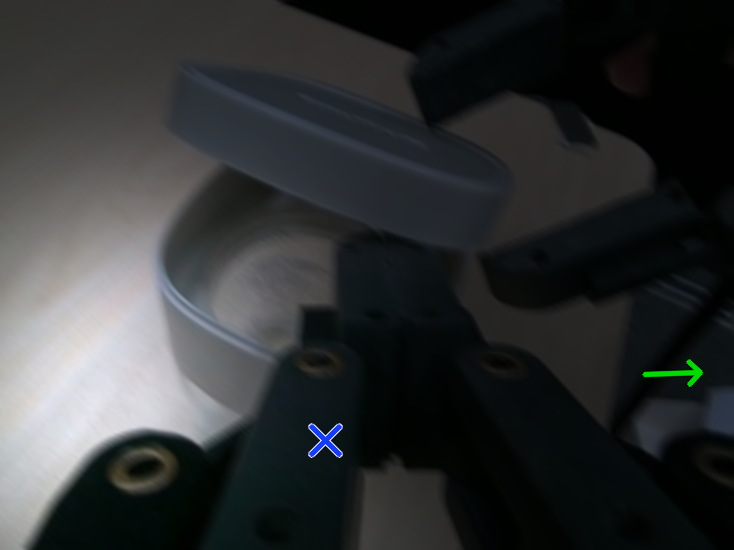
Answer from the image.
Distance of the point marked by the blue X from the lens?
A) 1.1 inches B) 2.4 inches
B
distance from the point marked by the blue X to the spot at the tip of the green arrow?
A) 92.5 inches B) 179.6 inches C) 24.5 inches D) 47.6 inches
D
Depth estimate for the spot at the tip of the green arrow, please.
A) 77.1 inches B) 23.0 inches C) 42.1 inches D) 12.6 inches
C
